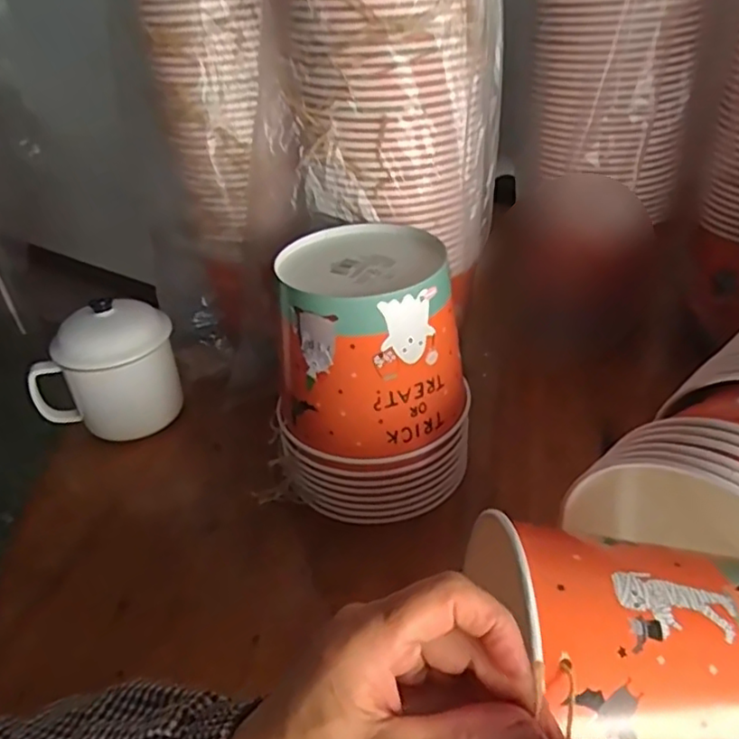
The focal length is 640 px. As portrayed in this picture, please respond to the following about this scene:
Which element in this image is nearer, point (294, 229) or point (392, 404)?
point (392, 404)

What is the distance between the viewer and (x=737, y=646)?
10.93 inches

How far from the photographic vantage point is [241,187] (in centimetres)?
61.7

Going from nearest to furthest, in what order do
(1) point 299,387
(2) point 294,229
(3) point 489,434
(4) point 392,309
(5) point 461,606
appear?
(5) point 461,606 < (4) point 392,309 < (1) point 299,387 < (2) point 294,229 < (3) point 489,434

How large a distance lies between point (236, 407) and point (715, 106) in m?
0.57

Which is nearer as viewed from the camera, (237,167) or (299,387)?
(299,387)

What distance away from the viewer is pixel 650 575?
29.9 cm

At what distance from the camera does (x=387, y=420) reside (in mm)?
477

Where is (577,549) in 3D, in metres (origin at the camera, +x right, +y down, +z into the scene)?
(0.100, 0.086, 0.308)

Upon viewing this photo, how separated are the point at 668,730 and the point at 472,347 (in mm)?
493

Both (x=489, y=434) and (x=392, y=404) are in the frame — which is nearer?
(x=392, y=404)

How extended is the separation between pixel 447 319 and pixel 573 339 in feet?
0.88

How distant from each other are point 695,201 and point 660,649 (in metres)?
0.52

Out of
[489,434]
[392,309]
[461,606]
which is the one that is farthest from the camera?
[489,434]

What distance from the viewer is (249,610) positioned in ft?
1.62

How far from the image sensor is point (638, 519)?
0.44 meters

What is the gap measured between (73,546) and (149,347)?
182 mm

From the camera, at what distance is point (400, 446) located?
49.1 cm

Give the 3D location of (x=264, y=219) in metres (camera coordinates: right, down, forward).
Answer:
(-0.098, -0.140, 0.600)

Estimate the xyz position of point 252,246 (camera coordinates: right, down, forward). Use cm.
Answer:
(-11.4, -12.0, 62.5)

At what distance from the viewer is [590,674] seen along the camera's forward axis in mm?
262

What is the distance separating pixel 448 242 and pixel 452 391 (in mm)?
159

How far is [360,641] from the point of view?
226mm
